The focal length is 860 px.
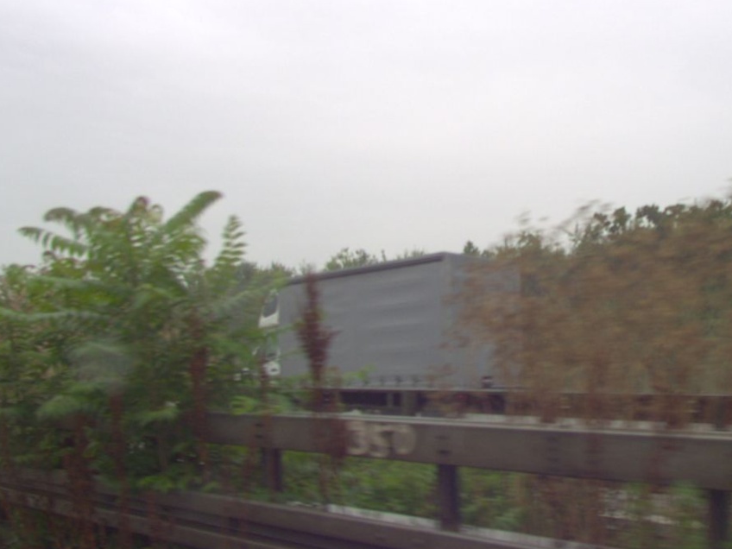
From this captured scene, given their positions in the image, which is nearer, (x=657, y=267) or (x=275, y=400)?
(x=657, y=267)

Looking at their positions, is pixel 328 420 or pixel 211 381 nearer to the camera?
pixel 328 420

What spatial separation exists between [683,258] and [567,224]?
826mm

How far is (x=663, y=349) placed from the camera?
11.6ft

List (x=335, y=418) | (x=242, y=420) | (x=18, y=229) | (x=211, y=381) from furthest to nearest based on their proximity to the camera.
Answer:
(x=18, y=229), (x=211, y=381), (x=242, y=420), (x=335, y=418)

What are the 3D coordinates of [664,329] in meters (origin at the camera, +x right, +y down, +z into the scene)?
(1.20, 0.21, 3.35)

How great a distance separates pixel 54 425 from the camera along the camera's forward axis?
243 inches

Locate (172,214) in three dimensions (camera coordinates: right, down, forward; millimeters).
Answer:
(-1000, -294, 4674)

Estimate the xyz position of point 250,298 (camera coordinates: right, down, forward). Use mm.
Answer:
(-750, 160, 5836)

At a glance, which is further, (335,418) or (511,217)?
(511,217)

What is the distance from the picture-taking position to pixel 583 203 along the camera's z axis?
4.18 meters

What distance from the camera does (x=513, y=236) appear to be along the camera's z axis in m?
4.96

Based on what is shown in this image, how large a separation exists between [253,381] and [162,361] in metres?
0.88

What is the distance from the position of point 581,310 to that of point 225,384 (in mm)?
1997

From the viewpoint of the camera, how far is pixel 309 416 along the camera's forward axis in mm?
4217

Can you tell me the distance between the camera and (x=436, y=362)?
5.24m

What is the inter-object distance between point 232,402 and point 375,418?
4.96ft

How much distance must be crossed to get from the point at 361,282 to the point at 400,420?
43.5ft

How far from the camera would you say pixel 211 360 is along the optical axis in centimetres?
467

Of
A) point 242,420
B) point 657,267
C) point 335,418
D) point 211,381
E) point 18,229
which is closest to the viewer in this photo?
point 657,267

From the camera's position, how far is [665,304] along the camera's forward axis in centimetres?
370

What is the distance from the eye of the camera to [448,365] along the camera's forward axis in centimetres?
529

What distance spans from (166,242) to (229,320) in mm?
835
